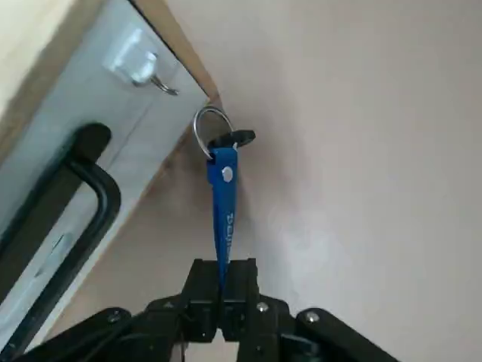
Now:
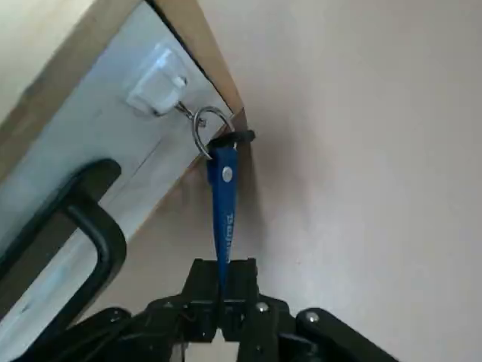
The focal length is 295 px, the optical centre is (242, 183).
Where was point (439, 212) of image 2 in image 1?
[399, 167]
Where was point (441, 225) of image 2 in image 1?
[402, 178]
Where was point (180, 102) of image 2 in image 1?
[155, 75]
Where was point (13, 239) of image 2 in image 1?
[30, 189]
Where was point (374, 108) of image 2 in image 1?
[333, 80]
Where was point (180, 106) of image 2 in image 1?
[155, 81]
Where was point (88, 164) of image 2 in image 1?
[84, 127]
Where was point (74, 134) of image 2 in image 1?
[72, 97]
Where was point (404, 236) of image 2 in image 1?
[370, 191]
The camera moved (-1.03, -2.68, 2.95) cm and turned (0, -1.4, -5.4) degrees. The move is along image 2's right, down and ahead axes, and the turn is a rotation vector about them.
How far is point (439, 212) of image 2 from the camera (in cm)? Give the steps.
Same point in image 1: (399, 167)
Lens distortion: small
Without the rotation = (399, 167) rotated by (0, 1.4, 5.4) degrees = (409, 182)
Disparity in x = 409 - 439 = -30 px
Pixels from centre = 409 - 242 = 167 px
Depth = (focal length * move right - pixels from centre * move ahead) / disparity = (295 * (-1.03) - 167 * 2.95) / (-30) = (-303.85 - 492.65) / (-30) = -796.5 / (-30) = 26.6 cm
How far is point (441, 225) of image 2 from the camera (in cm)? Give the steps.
Same point in image 1: (402, 178)
Lens distortion: small
Without the rotation = (402, 178) rotated by (0, 1.4, 5.4) degrees = (411, 194)
Disparity in y = 194 - 225 = -31 px
Pixels from centre = 194 - 183 = 11 px
Depth = (focal length * move down - pixels from centre * move ahead) / disparity = (295 * (-2.68) - 11 * 2.95) / (-31) = (-790.6 - 32.45) / (-31) = -823.05 / (-31) = 26.5 cm
